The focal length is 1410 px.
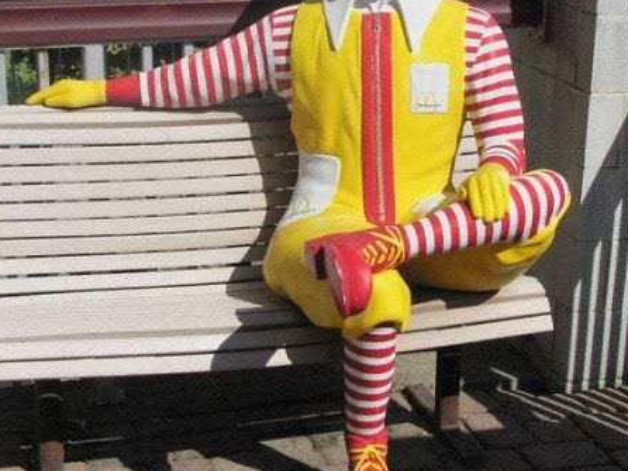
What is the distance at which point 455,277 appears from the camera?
3.71 m

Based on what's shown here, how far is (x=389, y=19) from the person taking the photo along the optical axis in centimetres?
369

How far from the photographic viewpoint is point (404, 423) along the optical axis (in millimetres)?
4253

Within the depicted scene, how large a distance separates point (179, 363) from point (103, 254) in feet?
1.86

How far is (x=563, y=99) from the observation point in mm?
4310

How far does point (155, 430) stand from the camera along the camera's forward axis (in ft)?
13.8

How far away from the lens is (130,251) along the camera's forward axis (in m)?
3.97

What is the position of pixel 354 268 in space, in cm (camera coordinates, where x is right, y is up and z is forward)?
(9, -8, 329)

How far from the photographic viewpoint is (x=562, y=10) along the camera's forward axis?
4.28 m

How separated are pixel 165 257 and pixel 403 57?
0.90 m

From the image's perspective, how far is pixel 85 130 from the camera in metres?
3.95

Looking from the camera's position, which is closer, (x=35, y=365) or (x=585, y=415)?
(x=35, y=365)

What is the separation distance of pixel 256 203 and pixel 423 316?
658mm

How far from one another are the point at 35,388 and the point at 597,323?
1.75 m

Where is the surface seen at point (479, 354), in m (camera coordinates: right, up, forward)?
(0.55, -0.40, 4.69)

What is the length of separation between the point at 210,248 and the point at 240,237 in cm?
9

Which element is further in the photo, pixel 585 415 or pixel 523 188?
pixel 585 415

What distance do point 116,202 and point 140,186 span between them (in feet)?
0.26

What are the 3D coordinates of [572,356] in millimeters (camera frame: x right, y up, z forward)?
(809, -377, 4411)

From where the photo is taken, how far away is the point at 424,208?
3.74 m

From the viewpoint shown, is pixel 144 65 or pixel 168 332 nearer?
pixel 168 332
